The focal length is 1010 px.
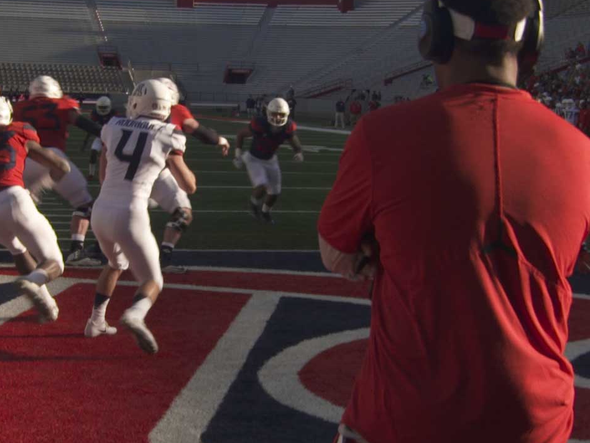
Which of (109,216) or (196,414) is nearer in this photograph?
(196,414)

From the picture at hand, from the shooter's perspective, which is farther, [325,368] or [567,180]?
[325,368]

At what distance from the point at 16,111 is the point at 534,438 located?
10.1 meters

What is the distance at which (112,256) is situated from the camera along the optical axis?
7417 mm

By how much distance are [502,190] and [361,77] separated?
6076 centimetres

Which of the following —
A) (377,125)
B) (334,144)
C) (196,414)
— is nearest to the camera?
(377,125)

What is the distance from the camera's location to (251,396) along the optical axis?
19.4ft

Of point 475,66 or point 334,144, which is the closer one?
point 475,66

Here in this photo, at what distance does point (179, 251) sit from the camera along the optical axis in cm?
1146

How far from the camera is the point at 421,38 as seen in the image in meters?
2.56

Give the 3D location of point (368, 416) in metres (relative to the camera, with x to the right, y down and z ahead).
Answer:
(0.17, 0.46, 2.40)

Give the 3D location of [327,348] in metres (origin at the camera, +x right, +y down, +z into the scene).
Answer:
(0.23, 0.90, 7.14)

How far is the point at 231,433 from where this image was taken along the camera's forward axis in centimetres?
523

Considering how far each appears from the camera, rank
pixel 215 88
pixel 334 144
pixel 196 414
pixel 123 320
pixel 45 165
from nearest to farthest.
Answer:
pixel 196 414 → pixel 123 320 → pixel 45 165 → pixel 334 144 → pixel 215 88

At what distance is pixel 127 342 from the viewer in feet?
23.6

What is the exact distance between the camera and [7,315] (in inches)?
310

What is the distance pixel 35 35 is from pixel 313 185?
163ft

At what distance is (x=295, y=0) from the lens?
243 ft

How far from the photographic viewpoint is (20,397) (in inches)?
226

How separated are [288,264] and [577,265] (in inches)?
118

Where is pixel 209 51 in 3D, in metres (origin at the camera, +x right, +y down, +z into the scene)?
(-5.74, -11.29, 67.58)

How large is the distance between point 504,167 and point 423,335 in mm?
416

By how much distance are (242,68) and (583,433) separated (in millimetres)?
62217
